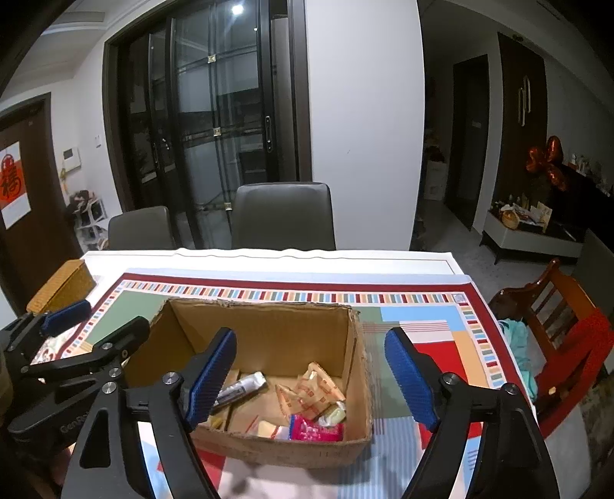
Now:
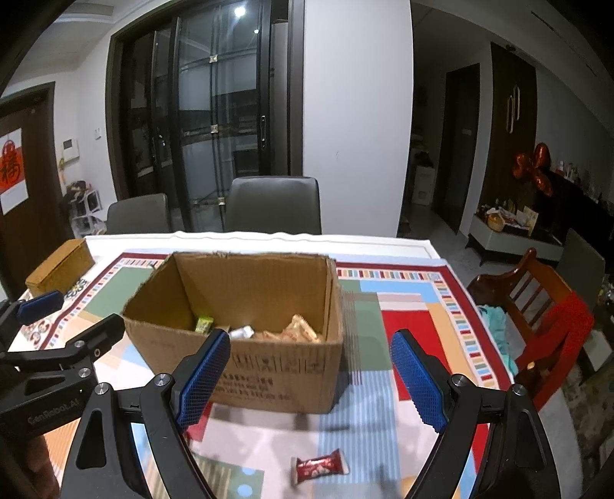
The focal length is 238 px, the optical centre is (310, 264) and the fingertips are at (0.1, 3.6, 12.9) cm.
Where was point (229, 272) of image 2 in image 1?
[233, 320]
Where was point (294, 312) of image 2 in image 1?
[311, 359]
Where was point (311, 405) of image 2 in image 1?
[333, 459]
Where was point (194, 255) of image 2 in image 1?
[192, 302]
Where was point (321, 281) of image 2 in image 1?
[341, 331]
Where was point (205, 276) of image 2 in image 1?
[206, 323]
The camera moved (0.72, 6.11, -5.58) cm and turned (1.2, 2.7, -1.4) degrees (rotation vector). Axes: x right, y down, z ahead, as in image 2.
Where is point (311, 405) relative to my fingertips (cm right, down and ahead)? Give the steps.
Same point in image 1: (333, 459)
Lens distortion: too large to triangulate
Estimated depth ≈ 24.0 cm
Right of the camera ≈ 0.1 cm
Down from the camera ≈ 16.3 cm
Offset = (right, down, depth) - fingertips = (0.1, 16.3, 24.0) - (0.1, 3.6, 12.9) = (0.0, 12.7, 11.1) cm
Between the fingers? no
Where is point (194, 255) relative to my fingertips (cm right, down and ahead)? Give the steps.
Same point in image 1: (192, 302)
Lens distortion: too large to triangulate
Estimated depth ≈ 30.9 cm
Right of the camera ≈ -16.5 cm
Down from the camera ≈ -1.3 cm
Offset = (right, down, depth) - fingertips = (-16.5, -1.3, 30.9) - (0.1, 3.6, 12.9) = (-16.6, -4.9, 18.0) cm
Between the fingers? no
